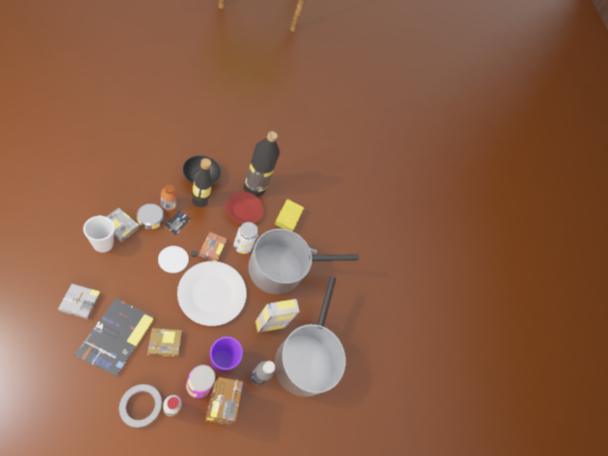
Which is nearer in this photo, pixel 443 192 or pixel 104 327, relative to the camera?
pixel 104 327

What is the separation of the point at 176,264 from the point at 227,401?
49.4 cm

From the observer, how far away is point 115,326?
1198mm

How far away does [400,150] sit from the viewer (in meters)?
1.954

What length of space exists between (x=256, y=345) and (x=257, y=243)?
0.336 meters

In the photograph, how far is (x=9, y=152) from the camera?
1.373 metres

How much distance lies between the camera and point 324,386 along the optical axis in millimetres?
1307

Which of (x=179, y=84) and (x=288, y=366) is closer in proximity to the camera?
(x=288, y=366)

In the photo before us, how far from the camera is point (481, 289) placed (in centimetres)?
169.3

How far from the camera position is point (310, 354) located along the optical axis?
1.343 meters

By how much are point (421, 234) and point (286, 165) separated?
25.34 inches

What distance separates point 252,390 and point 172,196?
683mm

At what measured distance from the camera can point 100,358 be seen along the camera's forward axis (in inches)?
45.15

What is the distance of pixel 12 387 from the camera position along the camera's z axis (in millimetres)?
1070

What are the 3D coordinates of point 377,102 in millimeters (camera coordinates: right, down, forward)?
(376, -642, 2078)

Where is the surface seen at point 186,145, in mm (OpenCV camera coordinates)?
(-461, -323, 1600)

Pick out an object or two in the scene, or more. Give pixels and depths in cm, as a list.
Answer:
- can (150, 216): 137.7 cm
- cup (100, 232): 130.6 cm
- jar (200, 381): 109.0 cm
- box (213, 247): 139.6 cm

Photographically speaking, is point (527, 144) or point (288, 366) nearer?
point (288, 366)
